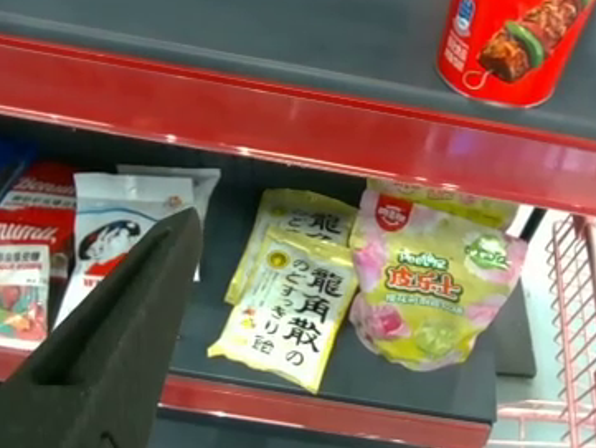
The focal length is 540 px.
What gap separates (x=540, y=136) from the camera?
10.52 inches

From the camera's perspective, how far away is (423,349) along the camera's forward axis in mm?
594

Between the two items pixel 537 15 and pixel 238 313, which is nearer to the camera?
pixel 537 15

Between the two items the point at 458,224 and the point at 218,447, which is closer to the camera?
the point at 458,224

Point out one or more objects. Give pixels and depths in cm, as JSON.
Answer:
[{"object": "red can", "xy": [519, 10], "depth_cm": 22.9}]

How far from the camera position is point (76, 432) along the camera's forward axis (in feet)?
0.246

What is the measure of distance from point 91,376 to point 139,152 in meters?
0.737

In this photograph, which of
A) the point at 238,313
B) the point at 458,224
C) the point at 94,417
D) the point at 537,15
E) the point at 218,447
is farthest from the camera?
the point at 218,447

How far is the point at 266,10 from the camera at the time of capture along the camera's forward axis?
318 millimetres

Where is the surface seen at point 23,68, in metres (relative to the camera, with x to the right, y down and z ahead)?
(-0.137, -0.078, 0.295)

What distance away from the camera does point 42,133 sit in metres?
0.807

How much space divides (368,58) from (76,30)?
149 millimetres

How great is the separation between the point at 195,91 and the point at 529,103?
0.554 ft

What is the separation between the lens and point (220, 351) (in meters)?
0.620

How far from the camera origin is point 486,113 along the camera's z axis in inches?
10.55

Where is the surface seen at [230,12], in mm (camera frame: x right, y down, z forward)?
(-37, -119, 316)

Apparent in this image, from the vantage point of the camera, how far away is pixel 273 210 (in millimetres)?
744

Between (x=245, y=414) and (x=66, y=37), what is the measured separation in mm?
459
